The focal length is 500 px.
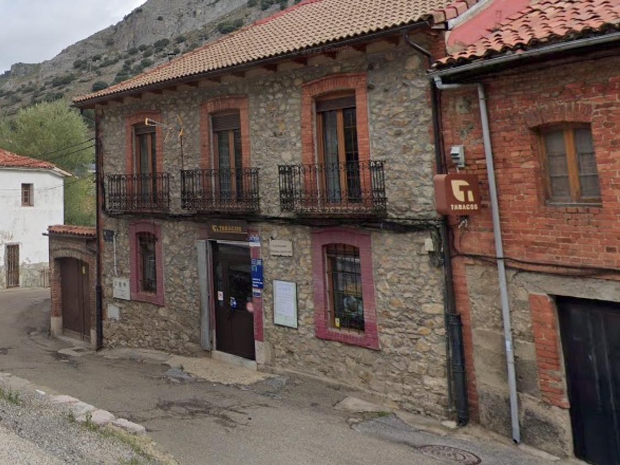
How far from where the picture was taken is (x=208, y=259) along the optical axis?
10.8 metres

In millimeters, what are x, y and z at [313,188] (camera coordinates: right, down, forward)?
(53, -779, 8822)

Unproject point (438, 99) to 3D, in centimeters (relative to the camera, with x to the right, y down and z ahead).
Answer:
(186, -194, 728)

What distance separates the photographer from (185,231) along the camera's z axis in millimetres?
11068

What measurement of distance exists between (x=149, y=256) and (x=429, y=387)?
7660 millimetres

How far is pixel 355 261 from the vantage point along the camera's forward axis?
8.51m

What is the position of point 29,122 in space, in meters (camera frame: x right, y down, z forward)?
(-19.17, -7.53, 33.77)

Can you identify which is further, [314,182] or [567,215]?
[314,182]

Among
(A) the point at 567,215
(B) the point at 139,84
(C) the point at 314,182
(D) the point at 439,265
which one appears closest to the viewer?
(A) the point at 567,215

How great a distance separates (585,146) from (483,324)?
2.65m

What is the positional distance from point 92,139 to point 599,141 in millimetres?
33246

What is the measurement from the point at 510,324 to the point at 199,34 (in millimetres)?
63039

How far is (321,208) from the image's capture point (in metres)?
8.56

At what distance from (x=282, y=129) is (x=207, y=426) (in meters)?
5.23

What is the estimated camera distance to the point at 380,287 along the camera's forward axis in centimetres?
805

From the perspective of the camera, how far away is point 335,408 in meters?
7.99

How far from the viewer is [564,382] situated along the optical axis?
625 centimetres

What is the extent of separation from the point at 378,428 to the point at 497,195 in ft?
12.1

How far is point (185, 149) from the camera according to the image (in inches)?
434

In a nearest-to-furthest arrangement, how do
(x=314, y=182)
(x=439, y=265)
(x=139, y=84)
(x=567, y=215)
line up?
(x=567, y=215) < (x=439, y=265) < (x=314, y=182) < (x=139, y=84)

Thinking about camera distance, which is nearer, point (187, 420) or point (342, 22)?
point (187, 420)

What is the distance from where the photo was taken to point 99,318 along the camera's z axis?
13.3 m

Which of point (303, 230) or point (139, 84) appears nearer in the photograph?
point (303, 230)
